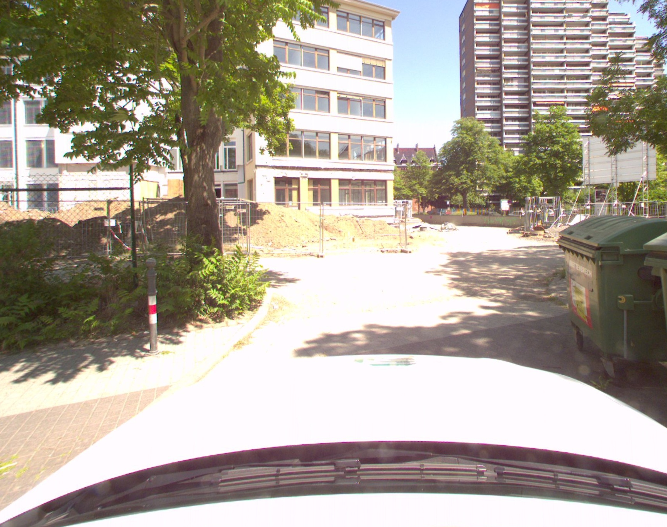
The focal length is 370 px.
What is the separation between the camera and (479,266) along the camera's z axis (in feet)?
34.7

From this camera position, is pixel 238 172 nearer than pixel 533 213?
No

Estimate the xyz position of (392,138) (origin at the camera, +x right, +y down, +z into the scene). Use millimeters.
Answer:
(5955, -12185, 35518)

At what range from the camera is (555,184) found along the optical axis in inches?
1274

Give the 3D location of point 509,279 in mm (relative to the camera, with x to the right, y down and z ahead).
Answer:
(4135, 370, 8421)

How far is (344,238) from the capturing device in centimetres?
2108

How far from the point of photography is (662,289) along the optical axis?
2402mm

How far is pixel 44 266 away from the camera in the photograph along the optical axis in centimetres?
545

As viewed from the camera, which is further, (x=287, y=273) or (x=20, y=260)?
(x=287, y=273)

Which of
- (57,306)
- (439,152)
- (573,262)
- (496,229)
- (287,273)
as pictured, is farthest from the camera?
(439,152)

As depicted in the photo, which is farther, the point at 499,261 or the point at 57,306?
the point at 499,261

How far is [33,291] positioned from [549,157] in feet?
118

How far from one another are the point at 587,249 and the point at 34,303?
6274 mm

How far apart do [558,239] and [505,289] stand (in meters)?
3.67

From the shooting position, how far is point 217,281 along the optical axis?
6.00 meters

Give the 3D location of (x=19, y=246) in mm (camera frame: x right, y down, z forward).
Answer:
(-3704, -241, 5008)

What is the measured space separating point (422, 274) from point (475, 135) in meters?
40.7

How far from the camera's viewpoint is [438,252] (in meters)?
14.9

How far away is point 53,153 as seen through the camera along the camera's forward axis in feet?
115

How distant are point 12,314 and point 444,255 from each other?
1168 cm

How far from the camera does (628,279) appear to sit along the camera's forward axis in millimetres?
3013

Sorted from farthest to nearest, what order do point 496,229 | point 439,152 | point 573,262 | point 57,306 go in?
point 439,152
point 496,229
point 57,306
point 573,262

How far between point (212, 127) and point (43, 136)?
43004mm
